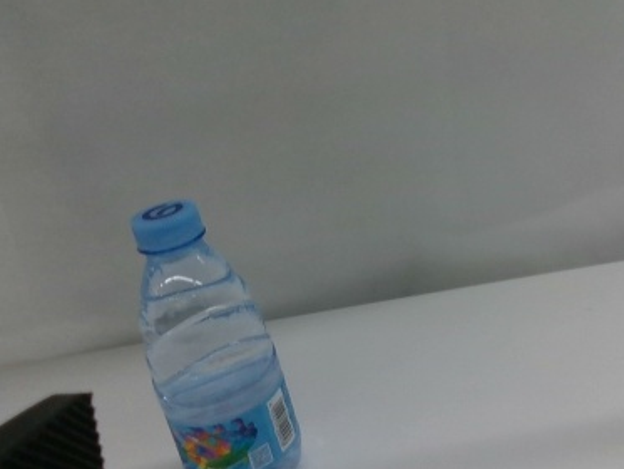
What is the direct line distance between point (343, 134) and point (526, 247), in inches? Estimated: 6.9 in.
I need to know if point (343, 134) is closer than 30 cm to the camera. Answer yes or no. no
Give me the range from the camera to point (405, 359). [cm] Maybe 51.0 cm.
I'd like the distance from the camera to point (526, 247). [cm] 59.9 cm, roughly.
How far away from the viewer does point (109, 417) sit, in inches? 20.8 in from the camera.
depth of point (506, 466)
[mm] The depth is 391 mm.
